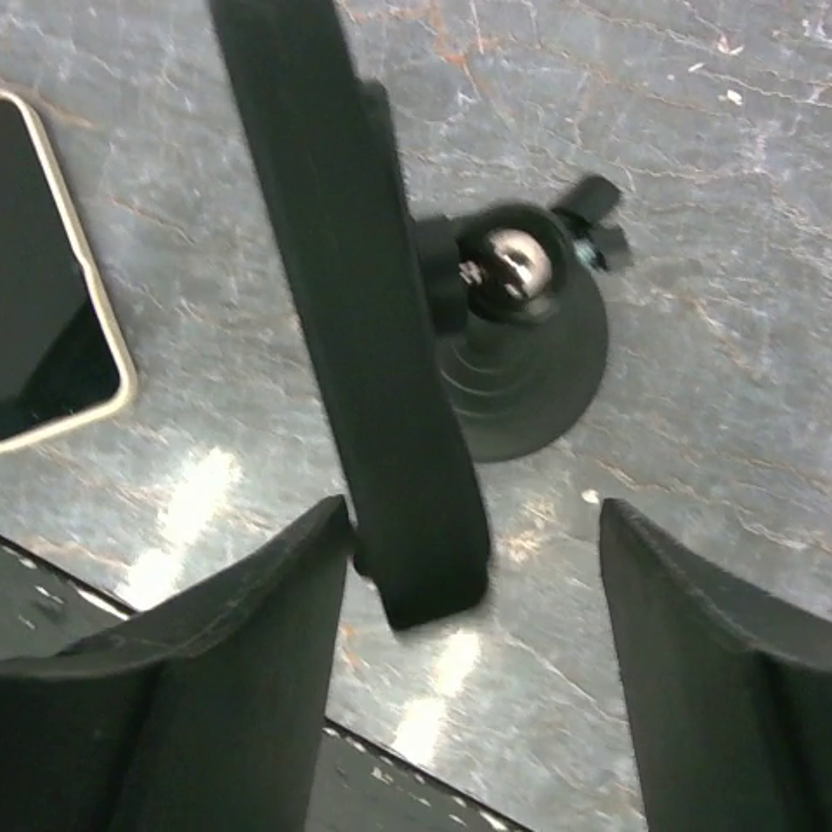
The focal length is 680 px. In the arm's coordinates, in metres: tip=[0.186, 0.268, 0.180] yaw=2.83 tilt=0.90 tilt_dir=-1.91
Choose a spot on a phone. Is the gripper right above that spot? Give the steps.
Phone: pixel (30, 356)
Spot straight below the gripper: (475, 511)
Gap right in the image ≈ -0.193 m
Gap up in the image ≈ 0.054 m
Image right, in the arm's axes = (cos(yaw), sin(yaw)) = (cos(2.83), sin(2.83)) = (-0.952, 0.307)
Image up, in the arm's axes = (-sin(yaw), cos(yaw)) = (-0.307, -0.952)
Move = gap right · image right + gap up · image up = -0.193 · (-0.952, 0.307) + 0.054 · (-0.307, -0.952) = (0.167, -0.111) m
Goal = tip + move = (0.186, 0.268) + (0.167, -0.111) = (0.353, 0.157) m
Distance to move = √(0.167² + (-0.111)²) = 0.201 m
Lined up (within 0.02 m)? 0.201 ≥ 0.02, so no
